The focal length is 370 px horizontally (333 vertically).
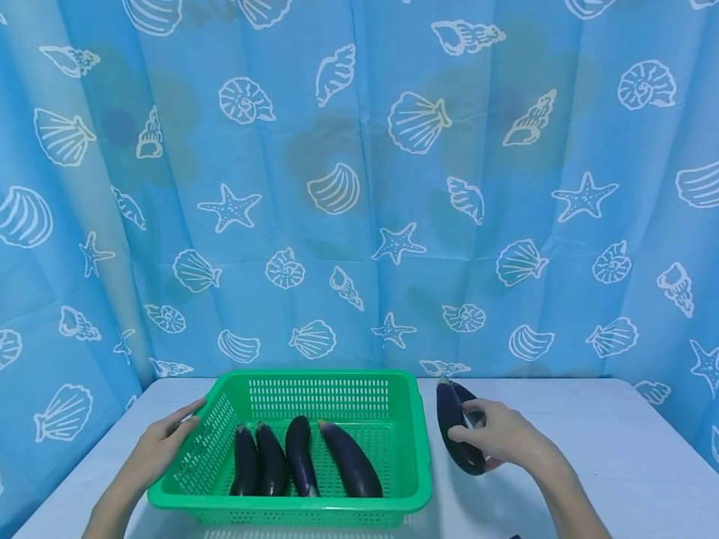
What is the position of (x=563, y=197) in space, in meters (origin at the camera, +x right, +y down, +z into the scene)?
(0.348, -0.136, 0.629)

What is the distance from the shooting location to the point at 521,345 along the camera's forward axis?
0.742 m

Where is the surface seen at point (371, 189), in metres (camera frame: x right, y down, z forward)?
(0.020, -0.146, 0.611)

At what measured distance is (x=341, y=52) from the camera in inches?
21.06

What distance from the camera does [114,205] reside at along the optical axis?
680mm

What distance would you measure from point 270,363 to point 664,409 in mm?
786

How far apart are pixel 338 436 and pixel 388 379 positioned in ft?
0.433

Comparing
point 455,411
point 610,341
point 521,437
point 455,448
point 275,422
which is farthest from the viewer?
point 610,341

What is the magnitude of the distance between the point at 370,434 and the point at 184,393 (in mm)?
398

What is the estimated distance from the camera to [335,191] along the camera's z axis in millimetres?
625

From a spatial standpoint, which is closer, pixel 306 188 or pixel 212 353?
pixel 306 188

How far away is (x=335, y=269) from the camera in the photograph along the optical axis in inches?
27.54

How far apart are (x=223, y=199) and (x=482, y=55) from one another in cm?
47.2

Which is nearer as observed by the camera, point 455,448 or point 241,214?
point 455,448

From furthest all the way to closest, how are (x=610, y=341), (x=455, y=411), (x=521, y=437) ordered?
(x=610, y=341) → (x=455, y=411) → (x=521, y=437)

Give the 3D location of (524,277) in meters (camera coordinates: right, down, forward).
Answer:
(0.306, 0.016, 0.687)

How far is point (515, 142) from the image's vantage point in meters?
0.586

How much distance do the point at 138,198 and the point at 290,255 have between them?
0.932 ft

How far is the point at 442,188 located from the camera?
2.048ft

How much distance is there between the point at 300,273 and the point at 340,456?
35.0 centimetres

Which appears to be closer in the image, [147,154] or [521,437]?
[521,437]

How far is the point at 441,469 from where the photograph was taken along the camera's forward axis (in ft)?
1.899

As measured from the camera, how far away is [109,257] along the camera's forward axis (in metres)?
0.714
